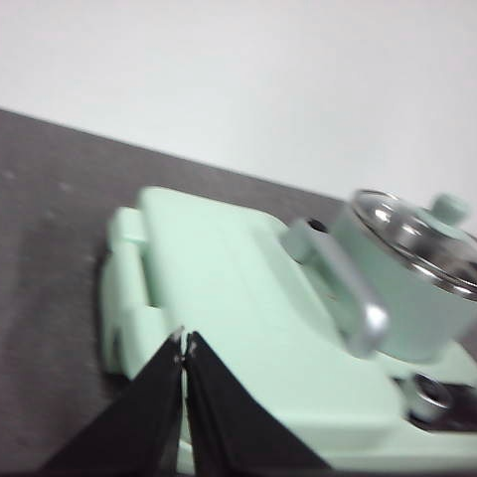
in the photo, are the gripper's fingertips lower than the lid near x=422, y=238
yes
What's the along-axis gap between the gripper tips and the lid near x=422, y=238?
approx. 28.4 cm
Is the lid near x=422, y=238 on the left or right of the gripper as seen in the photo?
right
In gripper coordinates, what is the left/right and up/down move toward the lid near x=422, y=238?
21.7 cm right and 7.3 cm down
